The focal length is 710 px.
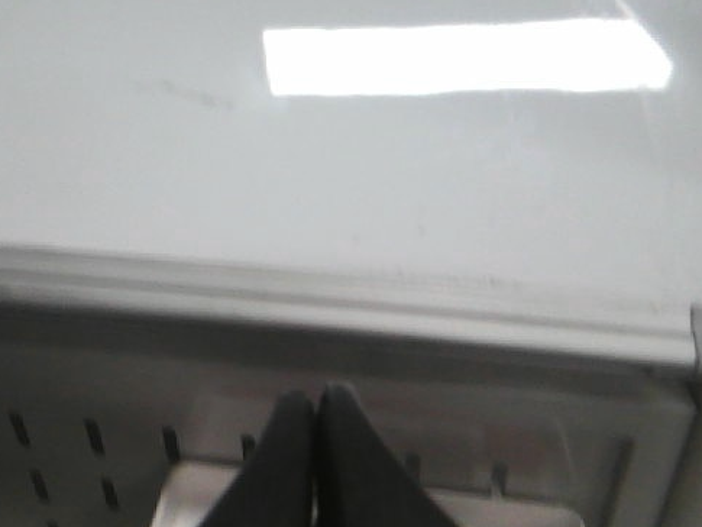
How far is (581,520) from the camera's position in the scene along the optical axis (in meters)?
0.350

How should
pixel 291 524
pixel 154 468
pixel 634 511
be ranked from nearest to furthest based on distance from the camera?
1. pixel 291 524
2. pixel 634 511
3. pixel 154 468

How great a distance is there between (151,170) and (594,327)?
6.37 inches

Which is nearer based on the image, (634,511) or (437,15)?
(437,15)

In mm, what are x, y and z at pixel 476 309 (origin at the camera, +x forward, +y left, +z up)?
(239, -42, -15)

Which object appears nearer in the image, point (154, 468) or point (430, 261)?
point (430, 261)

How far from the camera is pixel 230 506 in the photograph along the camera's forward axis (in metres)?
0.080

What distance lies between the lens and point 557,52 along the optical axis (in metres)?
0.256

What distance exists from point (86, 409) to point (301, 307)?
164mm

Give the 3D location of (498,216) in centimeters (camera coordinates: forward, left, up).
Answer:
(24.6, -5.1, 1.6)

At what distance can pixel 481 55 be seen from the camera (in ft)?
0.844

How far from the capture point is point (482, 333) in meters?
0.236

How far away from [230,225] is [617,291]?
132 millimetres

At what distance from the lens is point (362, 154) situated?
252mm

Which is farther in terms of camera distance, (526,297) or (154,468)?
(154,468)

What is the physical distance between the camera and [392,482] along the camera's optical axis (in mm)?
85

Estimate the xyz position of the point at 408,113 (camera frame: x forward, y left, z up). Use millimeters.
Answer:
(254, -21, 54)

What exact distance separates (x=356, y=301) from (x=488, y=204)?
0.186ft

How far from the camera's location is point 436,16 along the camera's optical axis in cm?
26.0

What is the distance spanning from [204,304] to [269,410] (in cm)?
10.5

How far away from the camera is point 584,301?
239mm

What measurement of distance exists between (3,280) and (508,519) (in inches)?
10.24

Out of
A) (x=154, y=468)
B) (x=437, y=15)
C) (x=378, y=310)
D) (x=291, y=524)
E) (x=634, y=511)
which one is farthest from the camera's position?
(x=154, y=468)
